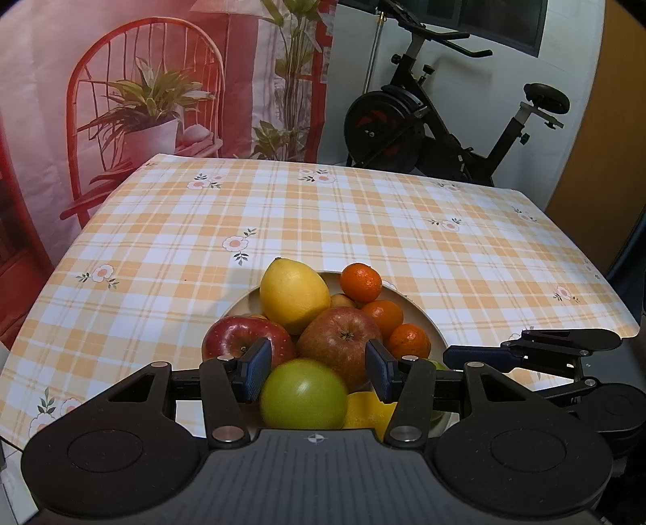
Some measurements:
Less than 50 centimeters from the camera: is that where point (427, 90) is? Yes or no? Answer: No.
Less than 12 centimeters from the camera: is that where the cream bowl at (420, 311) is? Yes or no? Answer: No.
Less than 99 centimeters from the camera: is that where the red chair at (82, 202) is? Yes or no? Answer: Yes.
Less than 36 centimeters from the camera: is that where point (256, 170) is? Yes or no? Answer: No.
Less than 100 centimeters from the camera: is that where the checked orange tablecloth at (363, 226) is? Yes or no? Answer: Yes.
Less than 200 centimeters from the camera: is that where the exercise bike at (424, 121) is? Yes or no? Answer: Yes.
